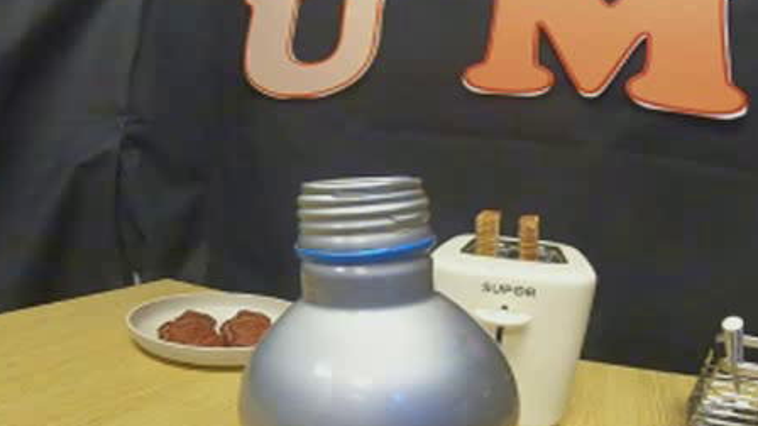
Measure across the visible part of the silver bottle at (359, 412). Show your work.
Physical size ≈ 6.1 cm
Endpoints: (241, 412), (518, 412)
Size in pixels = 518 − 241 = 277 px
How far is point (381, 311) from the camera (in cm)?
11.3
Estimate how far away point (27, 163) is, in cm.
72.4
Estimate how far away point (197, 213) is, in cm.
93.3
